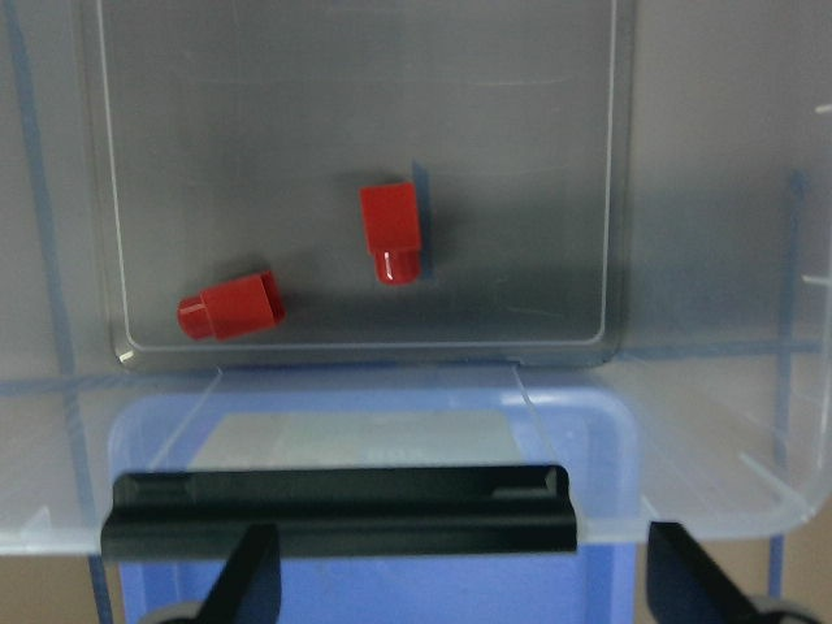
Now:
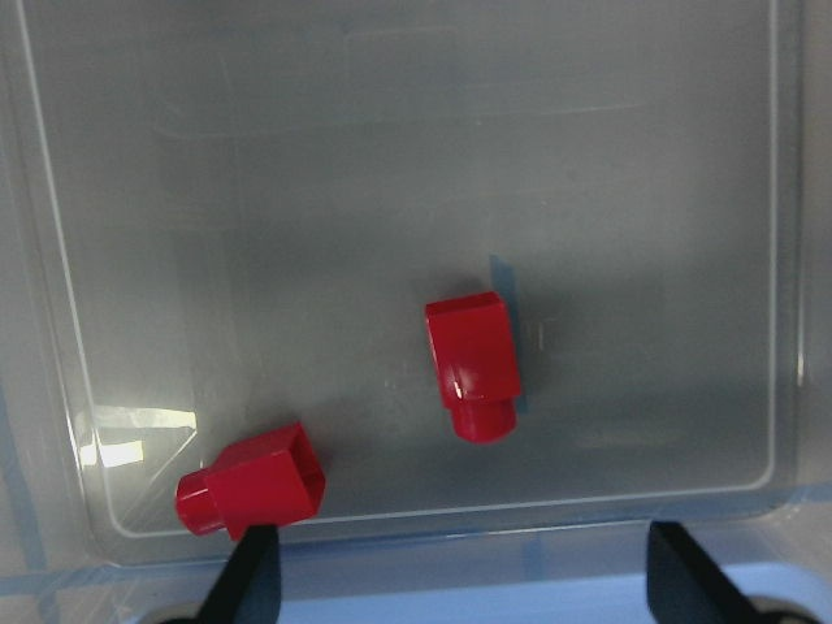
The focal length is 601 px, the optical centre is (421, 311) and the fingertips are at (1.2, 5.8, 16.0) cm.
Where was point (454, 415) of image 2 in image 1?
[377, 262]
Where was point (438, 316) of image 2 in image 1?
[369, 195]
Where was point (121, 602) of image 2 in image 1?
[130, 395]
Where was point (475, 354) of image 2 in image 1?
[393, 219]
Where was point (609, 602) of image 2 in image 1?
[481, 404]
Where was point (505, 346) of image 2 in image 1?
[412, 213]
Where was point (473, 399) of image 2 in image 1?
[389, 249]
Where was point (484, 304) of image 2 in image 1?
[402, 188]
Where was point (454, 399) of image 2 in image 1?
[377, 248]
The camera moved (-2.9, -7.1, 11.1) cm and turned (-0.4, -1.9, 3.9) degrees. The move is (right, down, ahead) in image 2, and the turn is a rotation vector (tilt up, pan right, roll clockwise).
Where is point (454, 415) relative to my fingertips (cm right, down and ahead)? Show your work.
Same point in image 1: (377, 262)
Lens distortion: small
Corrected for the turn = (377, 262) rotated by (0.4, 1.9, -3.9) degrees = (394, 260)
Shift in y = 260 - 415 = -155 px
Pixels from centre = 260 - 311 = -51 px
Depth = (focal length * move down - pixels from centre * move ahead) / shift = (601 * (-7.1) - (-51) * 11.1) / (-155) = (-4267.1 - (-566.1)) / (-155) = -3701 / (-155) = 23.9 cm
Right of the camera = (x - centre x) * depth / focal length = (454 - 421) * 23.9 / 601 = 1.3 cm
Down from the camera = (y - centre y) * depth / focal length = (415 - 311) * 23.9 / 601 = 4.1 cm
Offset = (right, down, depth) - fingertips = (1.3, 4.1, 23.9) - (1.2, 5.8, 16.0) = (0.1, -1.7, 7.9) cm
Would the fingertips close on that exact spot? no
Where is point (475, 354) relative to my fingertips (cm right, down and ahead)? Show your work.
Same point in image 1: (393, 219)
Lens distortion: small
Corrected for the turn = (393, 219) rotated by (0.4, 1.9, -3.9) degrees = (407, 216)
Shift in y = 216 - 354 = -138 px
Pixels from centre = 216 - 311 = -95 px
Depth = (focal length * move down - pixels from centre * move ahead) / shift = (601 * (-7.1) - (-95) * 11.1) / (-138) = (-4267.1 - (-1054.5)) / (-138) = -3212.6 / (-138) = 23.3 cm
Right of the camera = (x - centre x) * depth / focal length = (475 - 421) * 23.3 / 601 = 2.1 cm
Down from the camera = (y - centre y) * depth / focal length = (354 - 311) * 23.3 / 601 = 1.7 cm
Offset = (right, down, depth) - fingertips = (2.1, 1.7, 23.3) - (1.2, 5.8, 16.0) = (0.9, -4.1, 7.3) cm
Would the fingertips close on that exact spot? no
